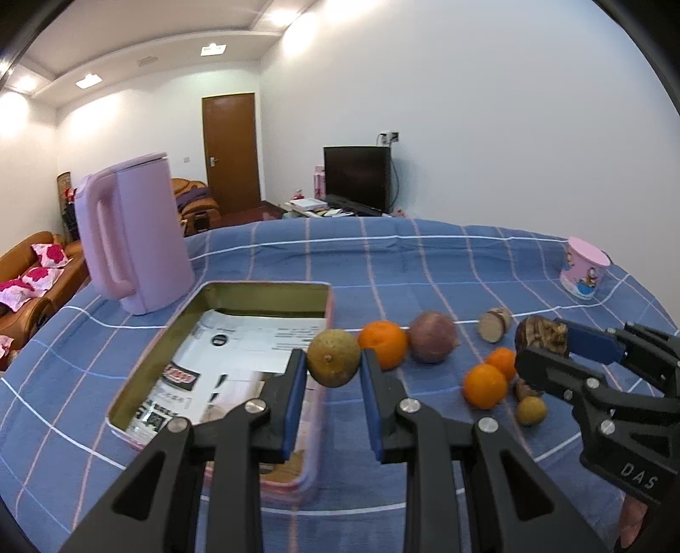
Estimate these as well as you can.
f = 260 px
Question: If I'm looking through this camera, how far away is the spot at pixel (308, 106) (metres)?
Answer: approximately 2.192 metres

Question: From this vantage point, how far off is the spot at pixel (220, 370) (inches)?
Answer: approximately 8.6 inches

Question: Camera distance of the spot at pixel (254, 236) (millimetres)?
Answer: approximately 400 millimetres

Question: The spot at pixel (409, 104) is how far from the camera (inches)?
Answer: approximately 49.4 inches

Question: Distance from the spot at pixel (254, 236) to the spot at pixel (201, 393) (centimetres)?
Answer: approximately 27.3 centimetres

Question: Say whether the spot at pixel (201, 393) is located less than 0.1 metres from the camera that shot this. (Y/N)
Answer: N

